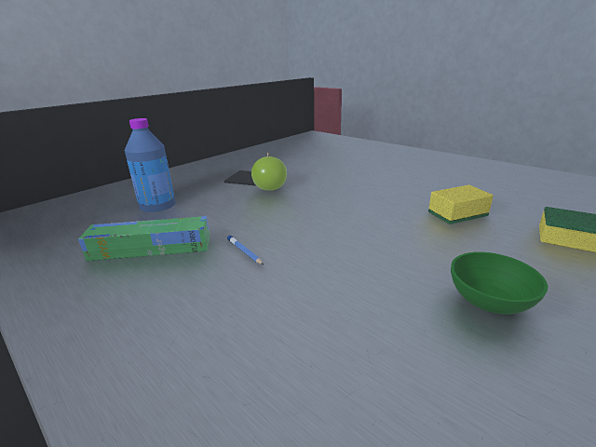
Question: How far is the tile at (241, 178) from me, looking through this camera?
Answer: 32.2 inches

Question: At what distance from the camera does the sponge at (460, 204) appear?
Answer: 22.8 inches

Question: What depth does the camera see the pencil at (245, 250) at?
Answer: 20.4 inches

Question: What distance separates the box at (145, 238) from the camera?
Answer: 20.1 inches

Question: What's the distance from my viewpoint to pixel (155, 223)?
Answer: 21.2 inches

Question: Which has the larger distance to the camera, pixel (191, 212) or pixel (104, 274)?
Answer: pixel (191, 212)

